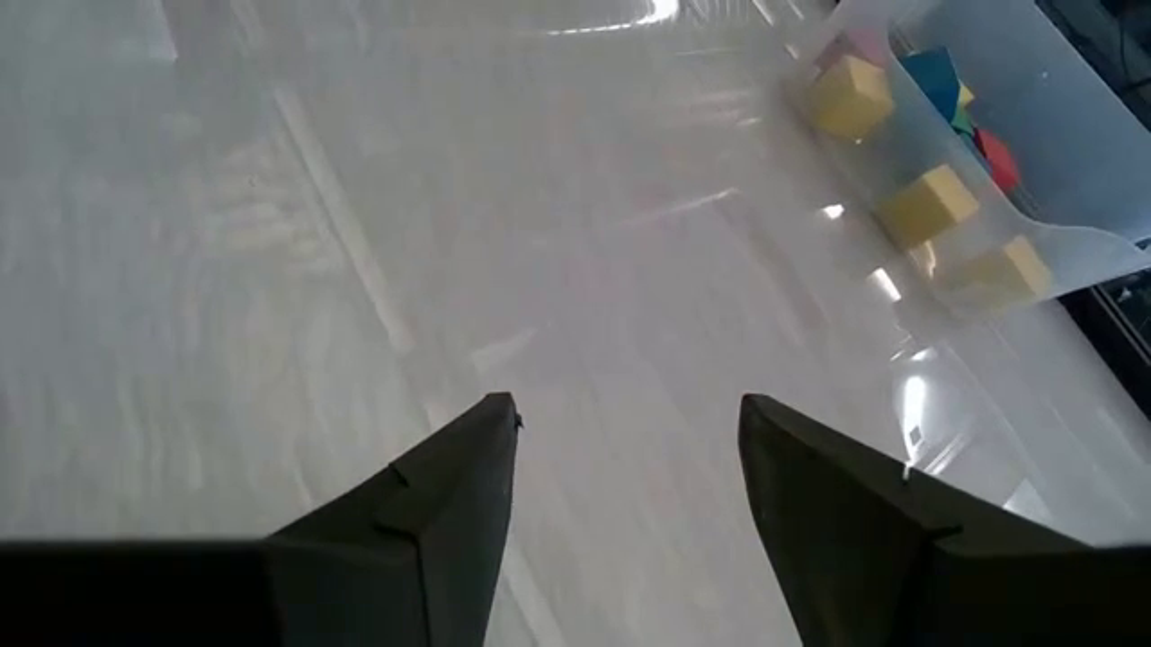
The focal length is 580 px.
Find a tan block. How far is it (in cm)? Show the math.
Pixel: (932, 205)
Endpoints: (911, 185), (942, 231)
Span in the image = sqrt((942 - 911)^2 + (231 - 185)^2) = 55 px
Real span ≈ 2.9 cm
Depth = focal length * real span / span in the image = 580 * 2.9 / 55 = 30.6 cm
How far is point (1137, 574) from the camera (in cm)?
4.0
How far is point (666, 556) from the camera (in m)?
0.191
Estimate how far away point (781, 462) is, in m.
0.091
